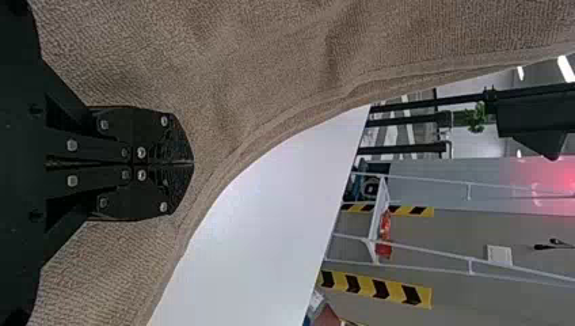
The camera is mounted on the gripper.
The spot at x=457, y=137 and the spot at x=25, y=249: which is further from the camera?
The spot at x=457, y=137, I'd say.
Which of the spot at x=381, y=129 and the spot at x=419, y=303 is at the greater distance from the camera?
The spot at x=381, y=129 is deeper.
Between the spot at x=25, y=295 and the spot at x=435, y=212, how much farther out is the latter?
It's 2.05 m deeper.
The spot at x=453, y=230 is how far from the camera?
That's 2.01 m.
The spot at x=457, y=137 from the spot at x=453, y=230, distance?
8.45 m
How far is it from the spot at x=419, y=303 over to the spot at x=435, y=212?
Straight line: 0.67 m.
